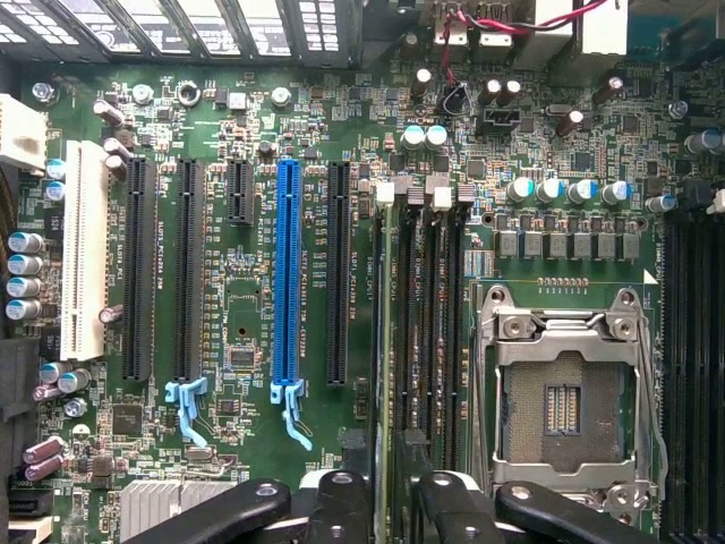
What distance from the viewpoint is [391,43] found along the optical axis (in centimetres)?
18.9

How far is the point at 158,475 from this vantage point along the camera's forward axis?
185 millimetres

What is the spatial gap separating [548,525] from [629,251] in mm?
134

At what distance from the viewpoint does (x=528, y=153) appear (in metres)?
0.190

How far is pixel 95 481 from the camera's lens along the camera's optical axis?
184 mm

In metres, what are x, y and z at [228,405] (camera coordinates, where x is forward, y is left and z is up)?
(0.185, 0.055, -0.053)

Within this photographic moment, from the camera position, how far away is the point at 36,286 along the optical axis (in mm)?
183

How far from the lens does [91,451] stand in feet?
0.606

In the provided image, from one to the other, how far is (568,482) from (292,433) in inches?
4.55

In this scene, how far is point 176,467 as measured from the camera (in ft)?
0.608

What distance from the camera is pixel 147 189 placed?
0.181 metres

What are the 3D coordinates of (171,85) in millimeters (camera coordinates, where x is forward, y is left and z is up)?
(188, 81, 82)

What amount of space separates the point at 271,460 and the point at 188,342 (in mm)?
60

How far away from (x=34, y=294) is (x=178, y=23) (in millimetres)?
123

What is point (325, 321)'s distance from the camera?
0.188m

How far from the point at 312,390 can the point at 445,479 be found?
3.36 inches

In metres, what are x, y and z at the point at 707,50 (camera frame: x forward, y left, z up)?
(0.178, -0.139, 0.091)

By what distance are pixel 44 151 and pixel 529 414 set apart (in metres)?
0.231
